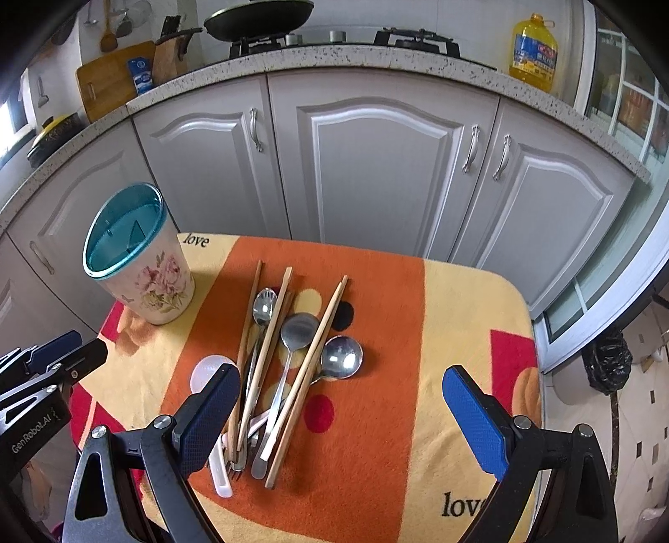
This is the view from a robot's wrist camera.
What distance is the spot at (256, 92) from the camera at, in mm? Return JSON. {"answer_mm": 379}
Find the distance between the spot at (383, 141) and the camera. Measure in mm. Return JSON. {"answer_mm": 437}
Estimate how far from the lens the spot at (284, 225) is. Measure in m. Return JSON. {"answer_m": 0.685}
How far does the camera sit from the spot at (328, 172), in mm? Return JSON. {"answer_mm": 523}
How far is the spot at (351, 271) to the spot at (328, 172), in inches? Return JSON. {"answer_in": 12.8}
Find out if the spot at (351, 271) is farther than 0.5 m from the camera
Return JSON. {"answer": false}
